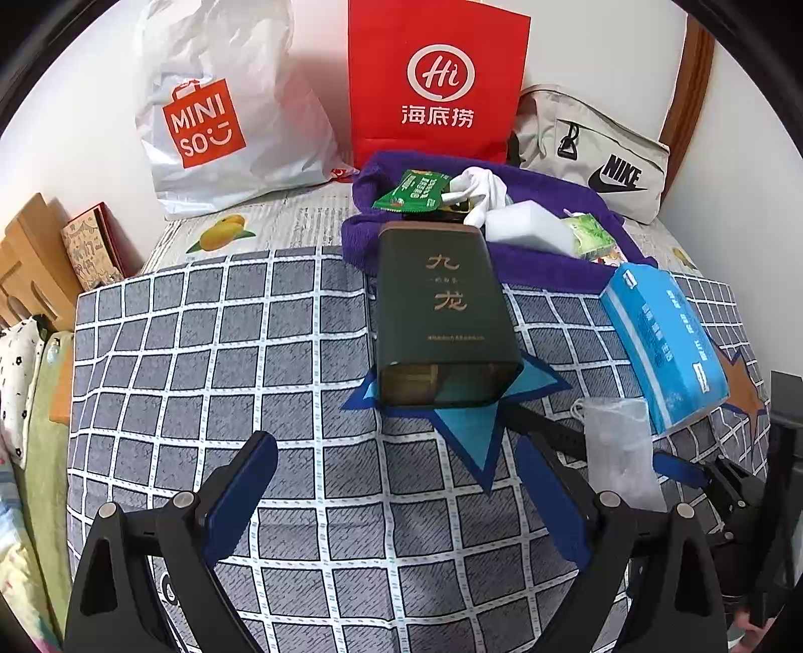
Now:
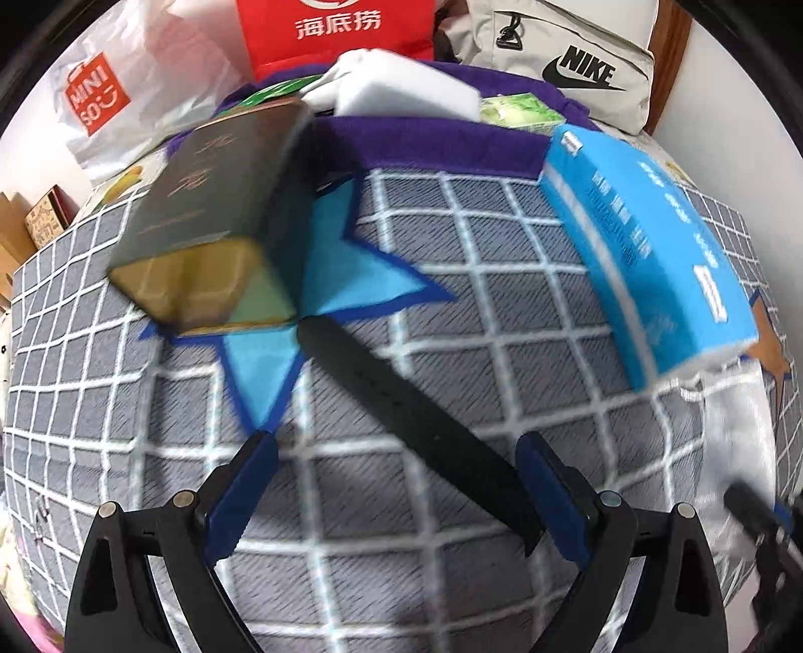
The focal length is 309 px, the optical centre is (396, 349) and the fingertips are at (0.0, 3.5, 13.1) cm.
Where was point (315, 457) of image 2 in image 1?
[520, 484]
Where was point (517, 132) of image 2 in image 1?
[596, 265]
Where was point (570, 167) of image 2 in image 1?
[627, 295]
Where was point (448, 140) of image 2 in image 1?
[555, 270]
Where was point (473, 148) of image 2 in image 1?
[568, 276]
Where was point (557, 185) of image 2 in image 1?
[614, 303]
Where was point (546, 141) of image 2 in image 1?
[611, 271]
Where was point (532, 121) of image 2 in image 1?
[596, 246]
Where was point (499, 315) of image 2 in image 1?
[591, 394]
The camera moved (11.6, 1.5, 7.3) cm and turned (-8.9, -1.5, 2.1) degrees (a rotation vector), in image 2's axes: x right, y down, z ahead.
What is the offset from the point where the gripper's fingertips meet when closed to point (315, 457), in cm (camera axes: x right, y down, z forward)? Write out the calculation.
Match in image 1: (520, 484)
Lens distortion: too large to triangulate
Estimated depth ~ 10.9 cm
Right of the camera ~ -3.0 cm
Down from the camera ~ 4.1 cm
Offset = (right, down, depth) - fingertips = (-3.0, 4.1, 10.9) - (0.0, 3.5, 13.1) = (-3.0, 0.6, -2.2) cm
Would closing now pinch that exact spot? maybe
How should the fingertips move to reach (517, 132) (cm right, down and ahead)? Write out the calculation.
Match in image 1: (596, 265)
Lens distortion: too large to triangulate
Estimated depth ~ 15.0 cm
Right of the camera ~ 7.7 cm
Down from the camera ~ -13.8 cm
Offset = (right, down, depth) - fingertips = (7.7, -13.8, 15.0) - (0.0, 3.5, 13.1) = (7.7, -17.3, 1.9) cm
Would closing now pinch that exact spot? no
